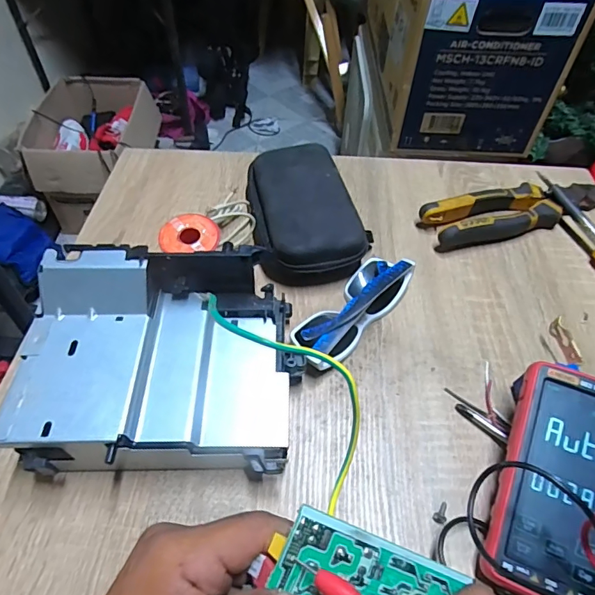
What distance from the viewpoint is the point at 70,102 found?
1468 millimetres

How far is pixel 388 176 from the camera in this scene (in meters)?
0.540

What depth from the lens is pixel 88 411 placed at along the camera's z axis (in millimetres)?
284

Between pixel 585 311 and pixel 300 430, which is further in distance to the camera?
pixel 585 311

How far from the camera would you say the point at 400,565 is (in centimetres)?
22.7

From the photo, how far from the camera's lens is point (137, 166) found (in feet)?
1.796

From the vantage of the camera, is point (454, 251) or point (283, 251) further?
point (454, 251)

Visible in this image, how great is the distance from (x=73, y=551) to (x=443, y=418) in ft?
0.919

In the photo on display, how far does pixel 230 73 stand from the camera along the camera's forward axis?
69.05 inches

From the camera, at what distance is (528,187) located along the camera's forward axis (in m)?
0.500

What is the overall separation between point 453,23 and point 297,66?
65.93 inches

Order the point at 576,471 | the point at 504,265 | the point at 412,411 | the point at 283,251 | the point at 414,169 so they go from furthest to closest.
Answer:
1. the point at 414,169
2. the point at 504,265
3. the point at 283,251
4. the point at 412,411
5. the point at 576,471

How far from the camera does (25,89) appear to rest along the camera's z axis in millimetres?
1553

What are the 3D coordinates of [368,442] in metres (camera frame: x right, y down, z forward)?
(0.054, 0.111, 0.339)

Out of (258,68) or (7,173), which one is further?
(258,68)

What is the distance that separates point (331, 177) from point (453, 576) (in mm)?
359

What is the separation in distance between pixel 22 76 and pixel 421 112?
144.9cm

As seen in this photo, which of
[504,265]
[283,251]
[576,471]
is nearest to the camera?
[576,471]

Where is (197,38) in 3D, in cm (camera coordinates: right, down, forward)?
(-44.1, -113.9, 195.1)

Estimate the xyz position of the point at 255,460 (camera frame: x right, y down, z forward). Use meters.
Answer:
(-0.029, 0.111, 0.302)

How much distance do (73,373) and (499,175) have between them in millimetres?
510

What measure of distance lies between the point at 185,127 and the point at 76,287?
1.563 metres

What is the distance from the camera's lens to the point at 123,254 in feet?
1.086
